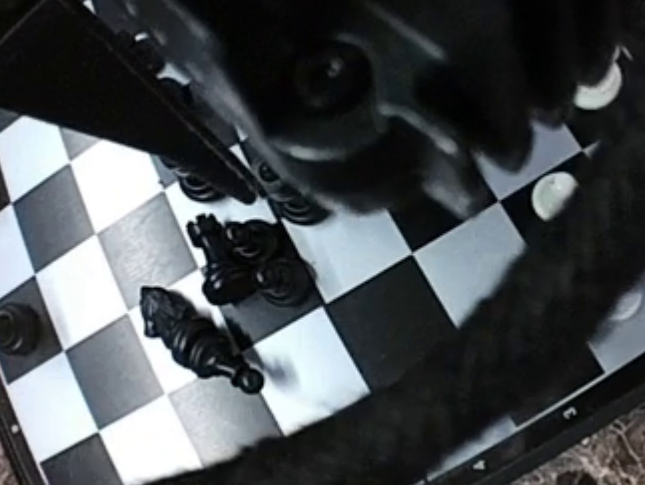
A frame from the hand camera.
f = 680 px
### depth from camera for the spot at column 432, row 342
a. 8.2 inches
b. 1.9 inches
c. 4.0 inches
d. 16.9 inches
a

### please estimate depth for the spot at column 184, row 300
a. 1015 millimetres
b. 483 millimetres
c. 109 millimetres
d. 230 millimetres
d

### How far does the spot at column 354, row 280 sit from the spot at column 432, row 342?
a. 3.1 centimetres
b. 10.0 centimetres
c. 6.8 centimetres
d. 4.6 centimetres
a

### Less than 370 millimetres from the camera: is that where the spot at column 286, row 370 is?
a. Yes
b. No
a

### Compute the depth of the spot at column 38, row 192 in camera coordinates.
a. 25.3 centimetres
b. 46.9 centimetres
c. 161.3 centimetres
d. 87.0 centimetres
a

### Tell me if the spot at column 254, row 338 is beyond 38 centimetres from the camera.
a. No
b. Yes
a

